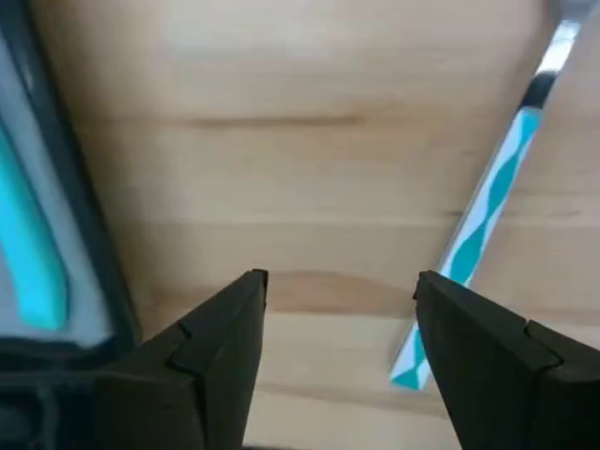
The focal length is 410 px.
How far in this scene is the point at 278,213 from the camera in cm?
15.7

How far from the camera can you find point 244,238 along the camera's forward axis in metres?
0.165

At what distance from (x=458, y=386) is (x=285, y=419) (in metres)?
0.155

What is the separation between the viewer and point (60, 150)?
13.8 cm

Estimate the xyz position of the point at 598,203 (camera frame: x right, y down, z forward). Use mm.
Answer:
(103, -8, 136)

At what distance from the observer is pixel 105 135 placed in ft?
0.502

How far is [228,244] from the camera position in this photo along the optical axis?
167mm

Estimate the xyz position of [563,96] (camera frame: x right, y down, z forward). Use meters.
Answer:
(0.081, -0.039, 0.122)

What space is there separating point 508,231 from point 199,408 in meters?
0.127

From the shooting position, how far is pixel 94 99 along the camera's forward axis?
0.482 feet

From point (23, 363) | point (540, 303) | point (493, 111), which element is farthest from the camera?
point (23, 363)

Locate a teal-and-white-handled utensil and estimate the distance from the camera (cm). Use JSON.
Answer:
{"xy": [476, 238], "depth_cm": 14.2}

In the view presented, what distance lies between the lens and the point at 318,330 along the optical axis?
7.18 inches

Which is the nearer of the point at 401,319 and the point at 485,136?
the point at 485,136

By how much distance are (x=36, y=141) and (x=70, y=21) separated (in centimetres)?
4.2

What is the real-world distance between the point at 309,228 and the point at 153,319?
3.66 inches

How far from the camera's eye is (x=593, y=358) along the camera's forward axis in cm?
6.1

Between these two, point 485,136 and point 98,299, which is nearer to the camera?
point 485,136
